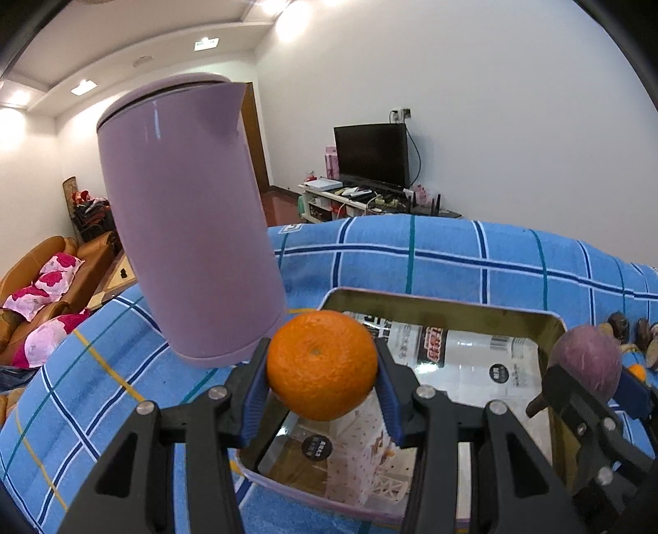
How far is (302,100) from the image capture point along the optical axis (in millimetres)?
2322

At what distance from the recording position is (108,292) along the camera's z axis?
1.034m

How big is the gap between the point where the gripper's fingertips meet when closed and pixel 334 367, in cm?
4.5

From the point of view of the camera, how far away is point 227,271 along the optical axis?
6.87 inches

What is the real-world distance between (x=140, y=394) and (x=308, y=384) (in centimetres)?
19.7

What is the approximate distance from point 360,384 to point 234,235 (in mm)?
134

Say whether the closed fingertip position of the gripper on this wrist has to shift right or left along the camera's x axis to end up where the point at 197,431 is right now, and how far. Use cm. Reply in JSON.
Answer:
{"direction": "left", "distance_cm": 3.6}

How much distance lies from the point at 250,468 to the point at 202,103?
21.4cm

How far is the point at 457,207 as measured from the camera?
1.341 metres

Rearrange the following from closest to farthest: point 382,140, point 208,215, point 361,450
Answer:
1. point 361,450
2. point 208,215
3. point 382,140

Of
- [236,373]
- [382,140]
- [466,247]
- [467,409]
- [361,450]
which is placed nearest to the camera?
[467,409]

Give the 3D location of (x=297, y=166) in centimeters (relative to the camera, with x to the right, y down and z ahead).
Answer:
(-32.2, -150.0, 303.6)

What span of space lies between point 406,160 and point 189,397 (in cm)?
165.4

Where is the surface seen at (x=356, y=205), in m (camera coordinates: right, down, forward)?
(0.232, -0.510, 1.629)

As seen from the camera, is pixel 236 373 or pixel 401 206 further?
pixel 401 206

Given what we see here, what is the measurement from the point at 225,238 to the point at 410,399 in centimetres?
15.1

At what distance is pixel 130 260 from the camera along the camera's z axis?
0.513ft

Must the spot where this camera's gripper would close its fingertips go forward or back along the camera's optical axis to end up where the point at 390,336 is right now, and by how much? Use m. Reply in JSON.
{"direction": "forward", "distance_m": 0.069}

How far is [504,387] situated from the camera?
0.144 metres

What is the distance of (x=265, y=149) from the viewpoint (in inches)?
148.64

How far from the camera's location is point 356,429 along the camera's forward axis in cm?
14.3

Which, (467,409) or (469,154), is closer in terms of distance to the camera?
(467,409)

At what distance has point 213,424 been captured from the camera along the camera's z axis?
6.1 centimetres

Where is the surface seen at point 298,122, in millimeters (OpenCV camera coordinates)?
(-282, -1903, 2584)

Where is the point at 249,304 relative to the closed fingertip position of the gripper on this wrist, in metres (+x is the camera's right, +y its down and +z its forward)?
(-0.058, -0.016, 0.066)

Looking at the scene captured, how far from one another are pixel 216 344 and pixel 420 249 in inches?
8.29

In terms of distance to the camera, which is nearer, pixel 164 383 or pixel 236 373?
pixel 236 373
